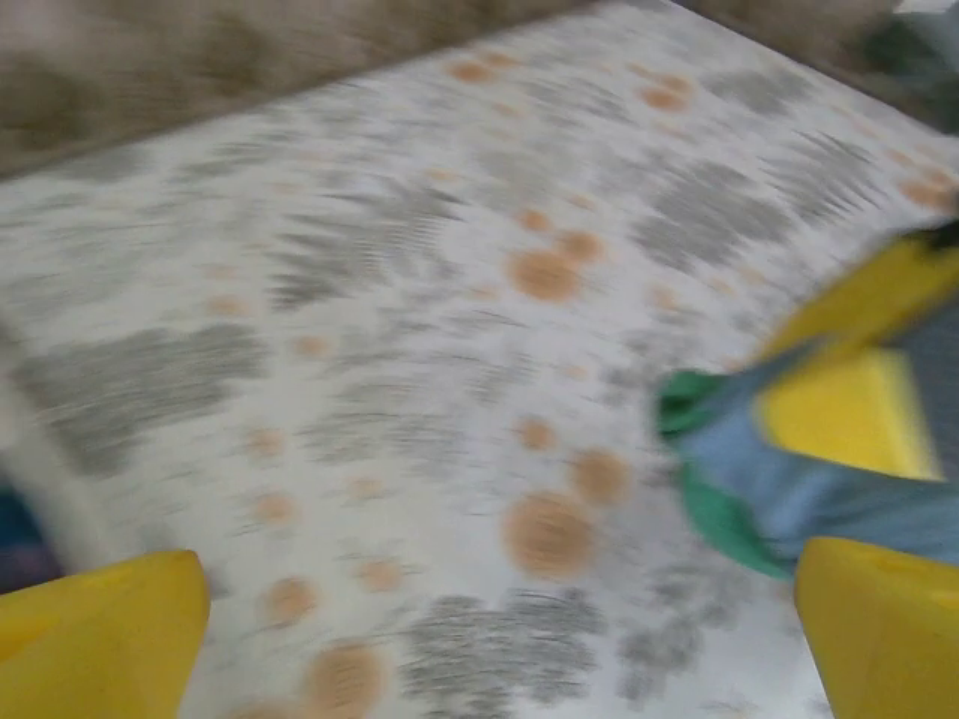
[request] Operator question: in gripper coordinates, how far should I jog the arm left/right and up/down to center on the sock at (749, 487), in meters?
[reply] Right 0.074 m, then down 0.034 m.
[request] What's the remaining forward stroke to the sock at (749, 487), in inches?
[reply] 2.6 in.
